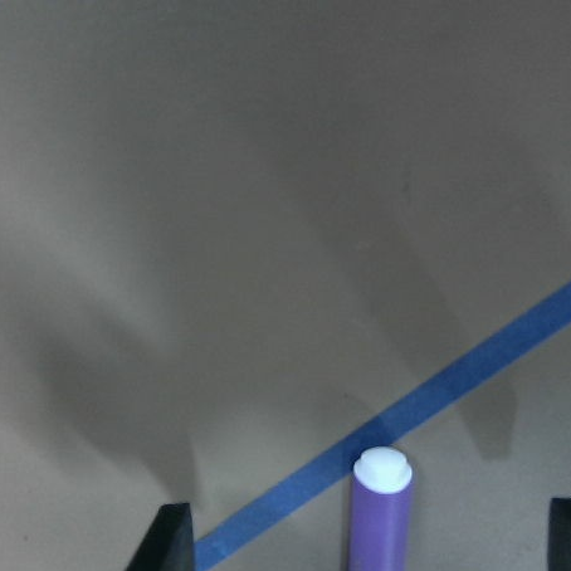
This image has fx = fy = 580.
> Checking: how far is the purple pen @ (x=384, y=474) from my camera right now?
~0.149 m
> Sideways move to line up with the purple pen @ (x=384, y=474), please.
0.004 m right
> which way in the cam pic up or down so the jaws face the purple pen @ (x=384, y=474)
up
